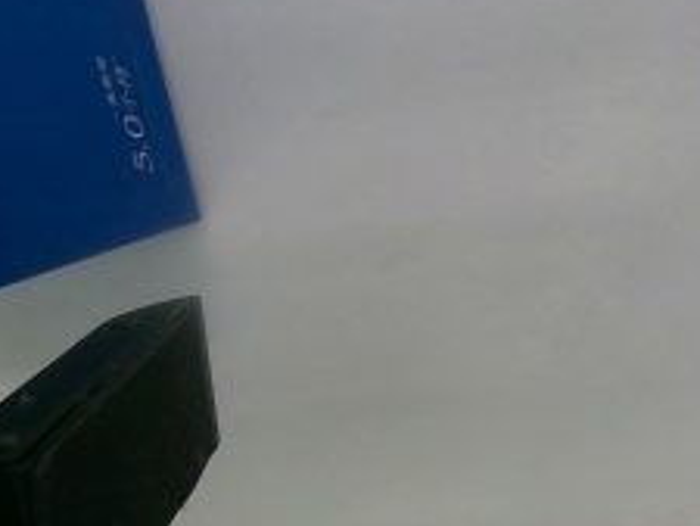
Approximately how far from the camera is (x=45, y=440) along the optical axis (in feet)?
0.22

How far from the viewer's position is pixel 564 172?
0.707 ft

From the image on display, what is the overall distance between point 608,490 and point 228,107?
191 millimetres

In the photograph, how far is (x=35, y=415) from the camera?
7.0 cm

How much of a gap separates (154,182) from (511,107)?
0.11 m

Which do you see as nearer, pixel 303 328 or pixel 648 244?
pixel 648 244

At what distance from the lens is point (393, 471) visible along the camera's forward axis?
0.824ft

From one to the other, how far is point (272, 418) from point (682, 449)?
15.1 cm

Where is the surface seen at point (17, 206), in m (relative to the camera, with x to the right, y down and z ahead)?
(-0.073, -0.012, 0.162)

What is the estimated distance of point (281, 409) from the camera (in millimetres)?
255

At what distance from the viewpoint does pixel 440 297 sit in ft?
0.77

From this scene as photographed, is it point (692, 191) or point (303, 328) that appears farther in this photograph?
point (303, 328)

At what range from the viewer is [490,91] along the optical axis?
0.705ft

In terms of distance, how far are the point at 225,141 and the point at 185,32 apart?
0.04 meters

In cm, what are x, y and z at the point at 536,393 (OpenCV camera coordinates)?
(6.7, 4.7, 23.3)

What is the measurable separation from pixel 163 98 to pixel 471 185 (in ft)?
0.34

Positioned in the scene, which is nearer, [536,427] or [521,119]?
[521,119]

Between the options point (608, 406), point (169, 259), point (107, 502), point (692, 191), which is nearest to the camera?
point (107, 502)

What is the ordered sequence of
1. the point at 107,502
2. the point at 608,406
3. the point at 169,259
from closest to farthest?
the point at 107,502 → the point at 608,406 → the point at 169,259

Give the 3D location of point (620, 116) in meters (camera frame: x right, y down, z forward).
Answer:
(0.087, -0.047, 0.208)

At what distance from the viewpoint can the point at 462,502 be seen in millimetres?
248

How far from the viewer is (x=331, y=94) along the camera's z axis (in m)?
0.23

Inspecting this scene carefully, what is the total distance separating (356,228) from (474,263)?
0.139 ft
